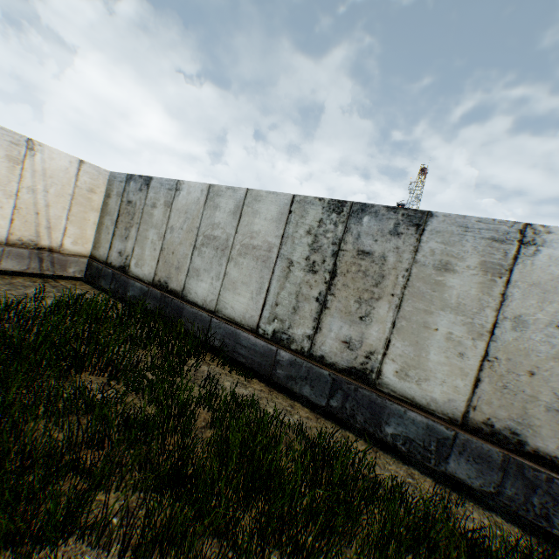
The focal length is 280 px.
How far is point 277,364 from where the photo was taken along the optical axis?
213 inches

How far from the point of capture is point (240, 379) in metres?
5.46

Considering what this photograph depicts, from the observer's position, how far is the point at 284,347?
5414mm

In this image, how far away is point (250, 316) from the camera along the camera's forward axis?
5.88 metres

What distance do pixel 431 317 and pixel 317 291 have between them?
1896mm

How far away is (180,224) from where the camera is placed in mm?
7258

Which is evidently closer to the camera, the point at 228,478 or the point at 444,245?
the point at 228,478

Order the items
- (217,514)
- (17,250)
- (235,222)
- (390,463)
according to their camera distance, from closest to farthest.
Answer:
1. (217,514)
2. (390,463)
3. (235,222)
4. (17,250)

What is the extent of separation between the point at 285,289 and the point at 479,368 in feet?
10.8

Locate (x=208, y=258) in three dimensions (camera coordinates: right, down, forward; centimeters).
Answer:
(-169, -51, 665)

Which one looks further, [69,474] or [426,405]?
[426,405]

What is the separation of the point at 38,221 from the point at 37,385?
22.1 feet

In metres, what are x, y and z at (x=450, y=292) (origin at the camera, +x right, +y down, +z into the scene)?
(2.52, 0.19, 4.12)

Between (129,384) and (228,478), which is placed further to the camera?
(129,384)

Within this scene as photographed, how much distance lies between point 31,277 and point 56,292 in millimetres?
1539

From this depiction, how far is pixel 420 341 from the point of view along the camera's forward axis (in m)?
4.26

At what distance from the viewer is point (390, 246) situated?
4598 millimetres

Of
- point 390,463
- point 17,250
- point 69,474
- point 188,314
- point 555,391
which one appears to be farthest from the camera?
point 17,250

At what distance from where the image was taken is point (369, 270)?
4742 millimetres

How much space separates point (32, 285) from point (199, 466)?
7.93 meters

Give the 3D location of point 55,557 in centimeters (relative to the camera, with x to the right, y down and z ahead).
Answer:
(-141, 175, 176)

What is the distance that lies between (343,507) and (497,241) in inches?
152

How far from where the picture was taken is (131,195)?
8500 millimetres
